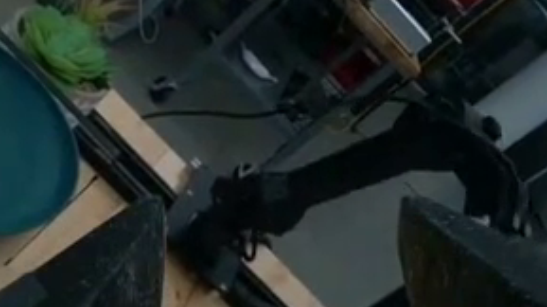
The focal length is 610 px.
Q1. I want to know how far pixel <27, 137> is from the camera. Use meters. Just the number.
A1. 0.475

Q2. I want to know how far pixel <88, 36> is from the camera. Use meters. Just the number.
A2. 0.656

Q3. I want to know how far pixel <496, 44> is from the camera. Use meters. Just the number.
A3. 4.748

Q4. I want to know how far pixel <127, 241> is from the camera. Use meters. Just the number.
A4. 0.084

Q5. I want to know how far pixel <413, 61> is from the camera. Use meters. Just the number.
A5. 2.521

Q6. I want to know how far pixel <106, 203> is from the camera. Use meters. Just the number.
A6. 0.771

